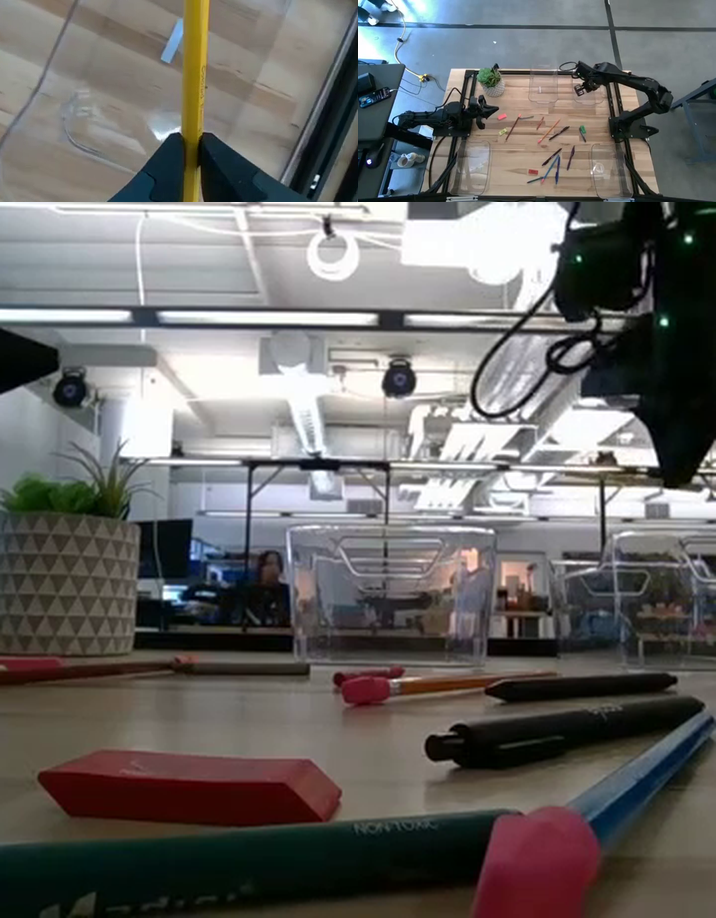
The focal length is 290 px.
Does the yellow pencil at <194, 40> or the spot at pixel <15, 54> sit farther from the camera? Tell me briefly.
The spot at pixel <15, 54>, by depth.

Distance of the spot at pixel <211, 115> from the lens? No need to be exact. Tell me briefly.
About 278 millimetres.

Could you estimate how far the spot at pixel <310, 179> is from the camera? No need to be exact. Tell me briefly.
That's 291 millimetres.

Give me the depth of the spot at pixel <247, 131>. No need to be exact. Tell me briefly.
Estimated at 288 millimetres.

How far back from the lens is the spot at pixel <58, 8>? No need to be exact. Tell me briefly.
That's 240 millimetres.

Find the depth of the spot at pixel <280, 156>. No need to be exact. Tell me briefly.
The depth is 298 millimetres.

